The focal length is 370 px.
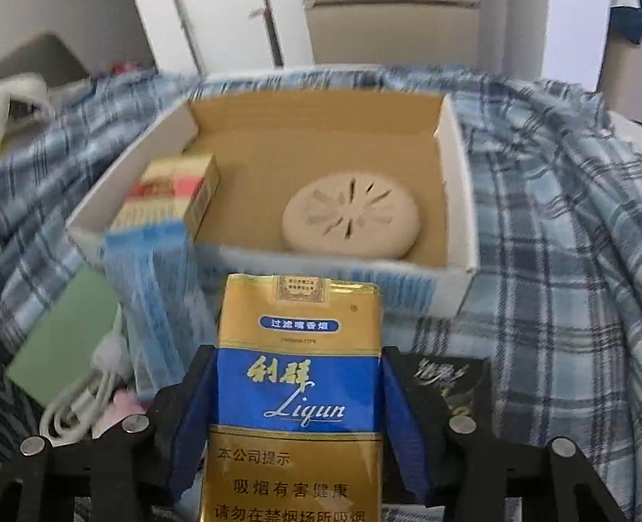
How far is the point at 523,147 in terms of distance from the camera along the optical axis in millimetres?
268

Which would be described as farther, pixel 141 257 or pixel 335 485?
pixel 141 257

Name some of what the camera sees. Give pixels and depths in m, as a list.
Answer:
- cardboard box [459, 196]: 0.193 m
- round beige disc [350, 220]: 0.211 m
- red-and-cream pack [177, 196]: 0.229 m
- plaid blanket [581, 280]: 0.183 m

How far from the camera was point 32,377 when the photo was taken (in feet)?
0.498

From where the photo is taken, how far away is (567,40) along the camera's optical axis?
2.715 ft

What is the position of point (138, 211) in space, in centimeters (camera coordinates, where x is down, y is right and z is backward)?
(-3.4, -12.2, -22.2)

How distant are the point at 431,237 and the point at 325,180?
0.078 meters

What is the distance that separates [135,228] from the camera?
149 mm

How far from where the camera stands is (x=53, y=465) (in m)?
0.056

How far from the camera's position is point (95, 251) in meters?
0.204

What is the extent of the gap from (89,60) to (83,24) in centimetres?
33.4

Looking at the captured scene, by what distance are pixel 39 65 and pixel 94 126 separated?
0.743m

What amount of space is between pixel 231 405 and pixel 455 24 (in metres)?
1.118

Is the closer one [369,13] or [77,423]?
[77,423]

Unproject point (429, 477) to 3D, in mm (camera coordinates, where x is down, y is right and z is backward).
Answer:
(45, 24, -65)

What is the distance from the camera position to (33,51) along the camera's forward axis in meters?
0.681

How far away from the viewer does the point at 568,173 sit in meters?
0.223

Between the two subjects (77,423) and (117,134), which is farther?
(117,134)
